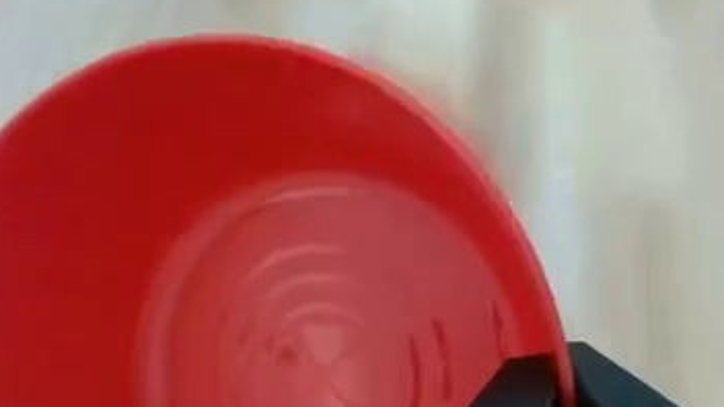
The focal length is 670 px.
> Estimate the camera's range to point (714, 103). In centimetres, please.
28.1 cm
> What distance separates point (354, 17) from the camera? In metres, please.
0.291 m
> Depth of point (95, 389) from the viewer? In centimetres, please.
14.6 cm
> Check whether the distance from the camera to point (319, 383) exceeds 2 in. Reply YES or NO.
YES
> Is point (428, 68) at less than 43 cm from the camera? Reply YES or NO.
YES
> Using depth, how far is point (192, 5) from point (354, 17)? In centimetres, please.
6.4 cm
